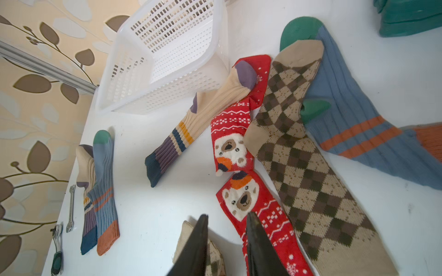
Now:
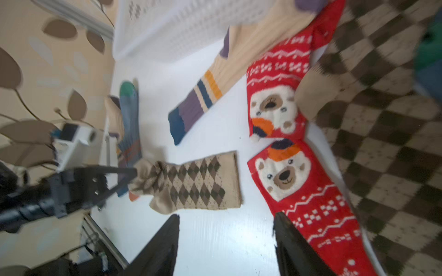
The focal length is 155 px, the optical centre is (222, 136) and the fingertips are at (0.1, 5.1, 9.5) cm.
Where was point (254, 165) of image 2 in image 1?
[222, 195]
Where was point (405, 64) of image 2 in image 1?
[298, 121]
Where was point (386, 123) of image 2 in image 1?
[294, 155]
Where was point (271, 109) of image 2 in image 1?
[228, 150]
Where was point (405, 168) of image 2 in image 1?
[309, 183]
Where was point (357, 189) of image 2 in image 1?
[287, 201]
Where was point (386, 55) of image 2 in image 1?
[288, 116]
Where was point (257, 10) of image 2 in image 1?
[215, 83]
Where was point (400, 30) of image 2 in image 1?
[292, 103]
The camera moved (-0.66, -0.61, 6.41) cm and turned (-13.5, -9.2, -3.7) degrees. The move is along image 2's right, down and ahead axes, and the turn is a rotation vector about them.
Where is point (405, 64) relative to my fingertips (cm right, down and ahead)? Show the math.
Same point in image 1: (298, 121)
Lens distortion: small
With the camera's turn undone = (298, 121) rotated by (13.5, 9.2, 3.7) degrees = (339, 86)
Disparity in x = 339 - 405 = -66 px
Pixels from centre = 339 - 222 = 117 px
Depth = (focal length * move right - pixels from centre * move ahead) / disparity = (155 * (-0.66) - 117 * 6.41) / (-66) = (-102.3 - 749.97) / (-66) = -852.27 / (-66) = 12.9 cm
Right of the camera ≈ 15.4 cm
Down from the camera ≈ -5.6 cm
From the fingertips = (right, down, depth) - fingertips = (15.4, -5.6, 12.9) - (0.1, 5.1, 9.5) = (15.3, -10.7, 3.4) cm
Between the fingers? no
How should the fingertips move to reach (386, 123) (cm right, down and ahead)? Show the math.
Same point in image 1: (294, 155)
Lens distortion: small
With the camera's turn undone = (294, 155) rotated by (13.5, 9.2, 3.7) degrees = (326, 124)
Disparity in x = 326 - 386 = -60 px
Pixels from centre = 326 - 222 = 104 px
Depth = (focal length * move right - pixels from centre * move ahead) / disparity = (155 * (-0.66) - 104 * 6.41) / (-60) = (-102.3 - 666.64) / (-60) = -768.94 / (-60) = 12.8 cm
Right of the camera = (x - centre x) * depth / focal length = (386 - 222) * 12.8 / 155 = 13.5 cm
Down from the camera = (y - centre y) * depth / focal length = (123 - 136) * 12.8 / 155 = -1.1 cm
From the fingertips = (right, down, depth) - fingertips = (13.5, -1.1, 12.8) - (0.1, 5.1, 9.5) = (13.4, -6.2, 3.3) cm
Between the fingers? no
